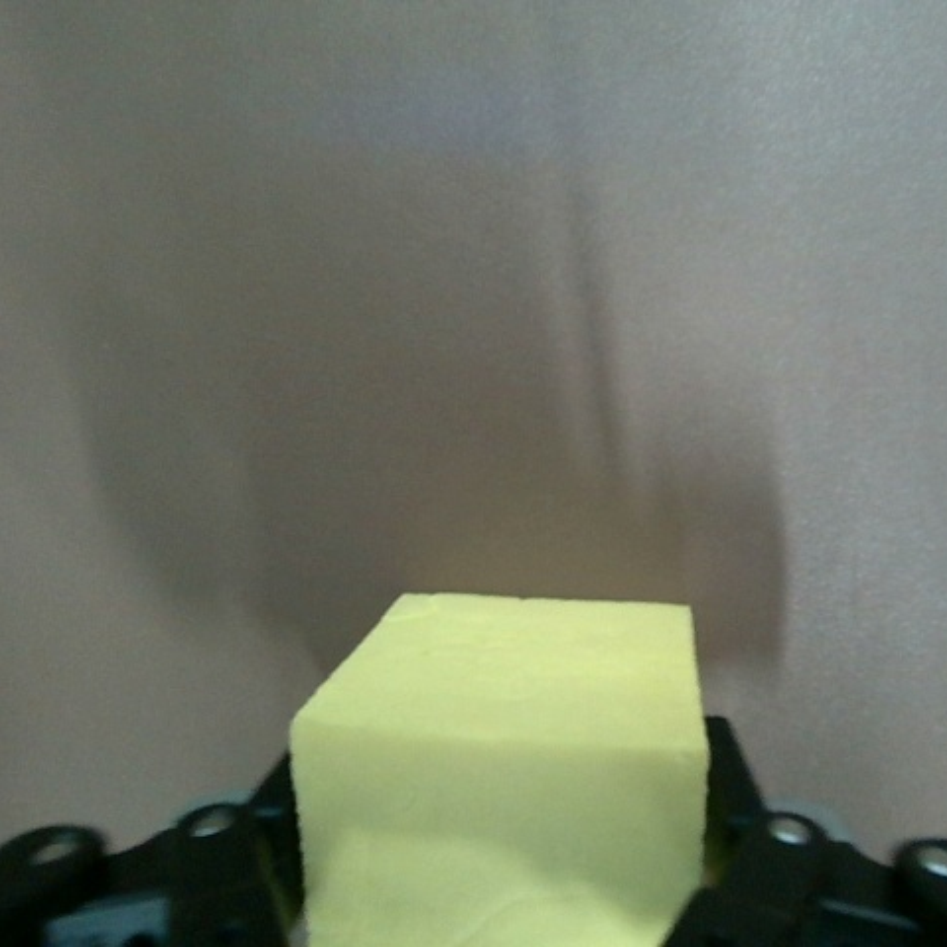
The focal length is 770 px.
whats the distance to the pale yellow foam cube from the gripper fingers
I need it in mm. Answer: Around 57 millimetres.
